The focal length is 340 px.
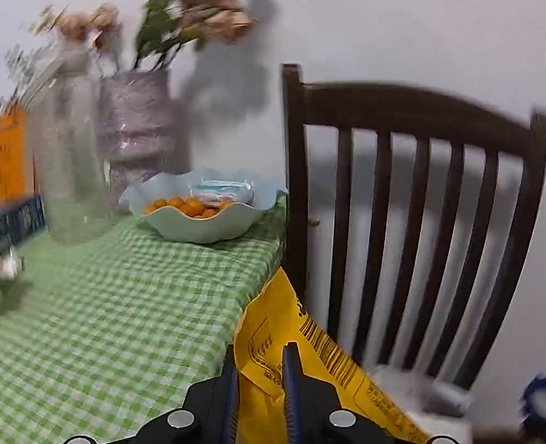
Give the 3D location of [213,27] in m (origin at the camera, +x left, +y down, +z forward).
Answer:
(0.082, -0.288, 0.428)

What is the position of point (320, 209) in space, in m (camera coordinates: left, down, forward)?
(-0.085, -0.024, 0.605)

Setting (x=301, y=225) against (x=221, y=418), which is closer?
(x=221, y=418)

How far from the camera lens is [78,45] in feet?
1.189

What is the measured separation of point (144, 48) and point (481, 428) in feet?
3.905

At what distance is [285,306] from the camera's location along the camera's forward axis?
12.7 centimetres

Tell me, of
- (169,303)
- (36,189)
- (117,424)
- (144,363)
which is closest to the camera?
(117,424)

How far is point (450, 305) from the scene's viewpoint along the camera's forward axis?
468mm

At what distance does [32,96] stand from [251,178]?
0.350 m

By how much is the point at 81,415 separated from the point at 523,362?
891 millimetres

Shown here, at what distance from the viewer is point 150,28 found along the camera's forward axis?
1.336 feet

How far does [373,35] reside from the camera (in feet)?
1.590

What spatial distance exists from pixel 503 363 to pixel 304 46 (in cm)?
80.7

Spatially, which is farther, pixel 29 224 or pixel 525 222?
pixel 29 224

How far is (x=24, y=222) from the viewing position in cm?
42.9

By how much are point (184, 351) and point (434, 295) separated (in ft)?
1.263

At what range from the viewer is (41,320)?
255 millimetres

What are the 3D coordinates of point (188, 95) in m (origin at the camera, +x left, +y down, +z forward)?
(0.155, -0.242, 0.590)

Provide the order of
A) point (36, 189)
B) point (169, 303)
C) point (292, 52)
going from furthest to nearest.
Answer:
point (36, 189) > point (292, 52) > point (169, 303)

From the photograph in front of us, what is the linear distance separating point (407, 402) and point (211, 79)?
67.5 centimetres

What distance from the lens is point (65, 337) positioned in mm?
238

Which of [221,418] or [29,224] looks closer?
[221,418]

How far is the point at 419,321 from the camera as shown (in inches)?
18.74
